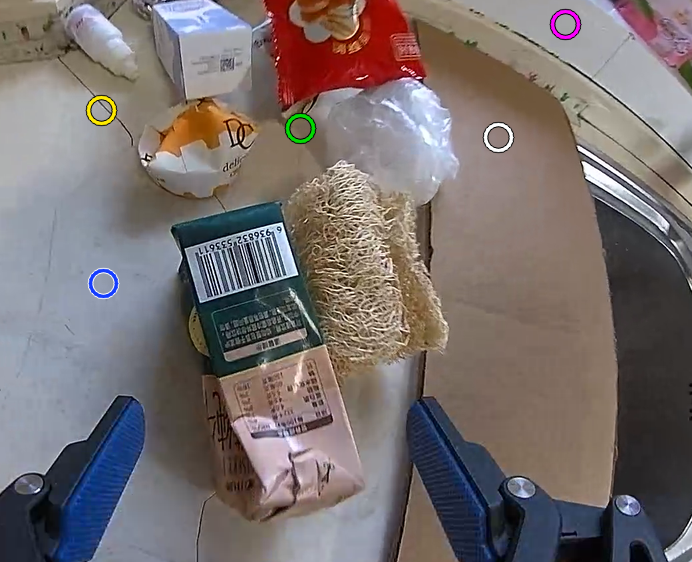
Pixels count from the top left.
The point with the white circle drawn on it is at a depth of 0.262 metres.
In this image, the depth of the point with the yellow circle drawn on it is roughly 0.181 metres.
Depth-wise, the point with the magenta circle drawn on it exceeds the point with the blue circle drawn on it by 0.092 metres.
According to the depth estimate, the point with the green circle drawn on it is 0.216 metres from the camera.
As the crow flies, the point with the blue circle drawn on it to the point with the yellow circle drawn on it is 0.104 metres.
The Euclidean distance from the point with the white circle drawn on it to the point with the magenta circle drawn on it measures 0.127 metres.
